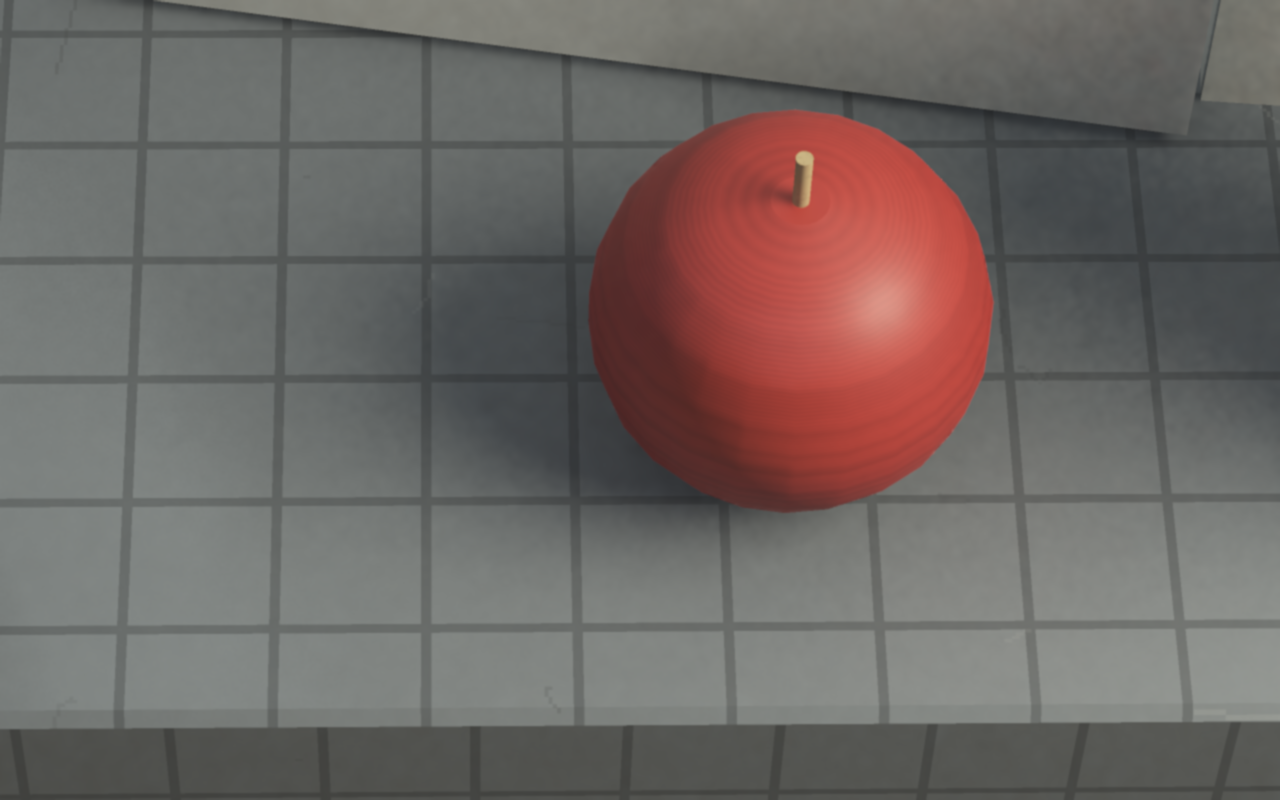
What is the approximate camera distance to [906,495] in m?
0.739

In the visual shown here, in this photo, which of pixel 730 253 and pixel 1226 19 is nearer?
pixel 730 253

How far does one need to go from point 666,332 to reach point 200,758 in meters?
0.096

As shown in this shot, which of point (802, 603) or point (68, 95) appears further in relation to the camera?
point (68, 95)

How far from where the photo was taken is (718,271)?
27.47 inches

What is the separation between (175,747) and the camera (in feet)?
2.361

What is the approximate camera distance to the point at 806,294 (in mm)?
695

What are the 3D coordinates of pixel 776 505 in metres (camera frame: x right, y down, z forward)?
(0.020, 0.016, 0.716)

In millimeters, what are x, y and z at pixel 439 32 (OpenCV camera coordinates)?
(-32, -59, 781)

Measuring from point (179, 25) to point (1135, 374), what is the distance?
165 mm

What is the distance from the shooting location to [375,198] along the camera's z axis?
768 millimetres

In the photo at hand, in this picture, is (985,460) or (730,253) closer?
(730,253)

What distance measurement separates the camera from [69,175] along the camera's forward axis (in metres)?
0.769

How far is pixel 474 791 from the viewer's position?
0.733 meters

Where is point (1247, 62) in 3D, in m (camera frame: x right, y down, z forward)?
(0.097, -0.054, 0.775)

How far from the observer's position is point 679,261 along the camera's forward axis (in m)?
0.701

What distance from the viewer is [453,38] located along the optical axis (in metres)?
0.782

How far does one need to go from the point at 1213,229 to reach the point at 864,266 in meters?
0.093

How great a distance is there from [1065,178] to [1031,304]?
2.6 cm

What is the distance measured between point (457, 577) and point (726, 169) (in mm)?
76
